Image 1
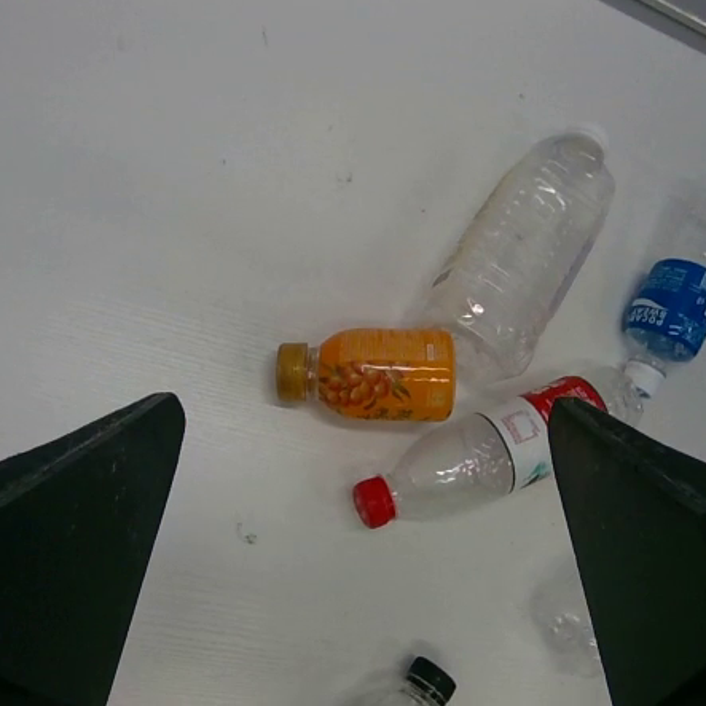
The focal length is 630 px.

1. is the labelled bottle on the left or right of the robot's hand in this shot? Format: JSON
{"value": "right"}
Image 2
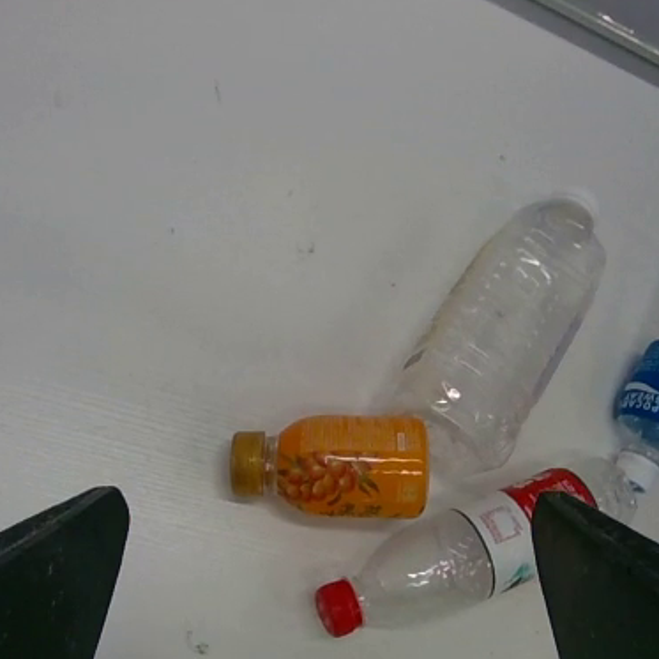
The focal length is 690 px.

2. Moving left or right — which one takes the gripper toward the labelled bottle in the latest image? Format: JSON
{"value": "right"}
